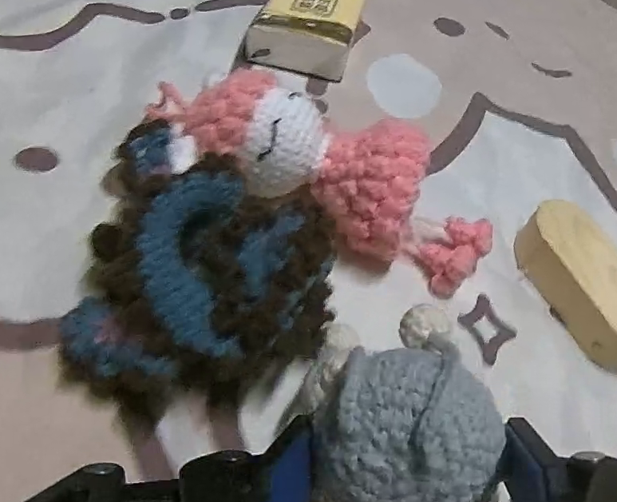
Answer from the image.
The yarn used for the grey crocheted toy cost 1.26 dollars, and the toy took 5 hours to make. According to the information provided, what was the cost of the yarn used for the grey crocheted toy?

The yarn used for the grey crocheted toy cost 1.26 dollars.

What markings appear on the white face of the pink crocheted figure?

Short, dark stitched lines.

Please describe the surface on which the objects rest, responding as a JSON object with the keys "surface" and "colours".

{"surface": "printed fabric", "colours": ["white", "pinkish beige", "brown"]}

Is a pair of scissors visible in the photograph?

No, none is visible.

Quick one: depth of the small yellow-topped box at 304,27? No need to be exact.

approximately 30 cm

